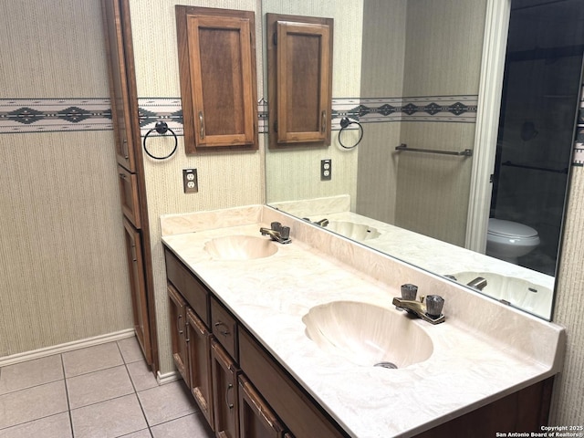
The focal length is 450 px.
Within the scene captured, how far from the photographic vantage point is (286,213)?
2365 millimetres

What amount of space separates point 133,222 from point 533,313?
189 cm

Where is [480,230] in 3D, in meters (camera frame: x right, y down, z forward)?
(0.56, 0.03, 1.34)

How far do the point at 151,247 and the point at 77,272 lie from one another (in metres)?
0.79

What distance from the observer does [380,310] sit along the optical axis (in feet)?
4.70

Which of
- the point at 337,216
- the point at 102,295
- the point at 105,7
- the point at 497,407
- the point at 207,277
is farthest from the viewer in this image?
the point at 102,295

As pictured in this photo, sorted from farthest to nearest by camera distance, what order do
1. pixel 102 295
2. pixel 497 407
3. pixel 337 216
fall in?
1. pixel 102 295
2. pixel 337 216
3. pixel 497 407

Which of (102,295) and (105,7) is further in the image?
(102,295)

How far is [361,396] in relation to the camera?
987 mm

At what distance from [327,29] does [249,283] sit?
1.21 meters

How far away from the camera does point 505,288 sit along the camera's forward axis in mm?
1247

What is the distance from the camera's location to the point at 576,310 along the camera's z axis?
3.45 ft

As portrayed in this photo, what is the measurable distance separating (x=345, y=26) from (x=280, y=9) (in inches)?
18.3

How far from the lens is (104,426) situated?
2152 mm

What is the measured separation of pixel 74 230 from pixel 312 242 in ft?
5.05

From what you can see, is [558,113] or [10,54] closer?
[558,113]

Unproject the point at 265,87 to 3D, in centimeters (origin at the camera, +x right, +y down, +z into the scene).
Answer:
(-14, -70, 239)

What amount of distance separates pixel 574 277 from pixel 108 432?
6.67ft

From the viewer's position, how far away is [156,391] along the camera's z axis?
2.43 metres

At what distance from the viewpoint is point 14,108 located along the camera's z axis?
7.97ft

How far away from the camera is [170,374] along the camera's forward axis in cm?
250

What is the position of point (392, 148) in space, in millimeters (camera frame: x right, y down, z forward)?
(370, -259, 1658)

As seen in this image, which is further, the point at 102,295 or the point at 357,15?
the point at 102,295
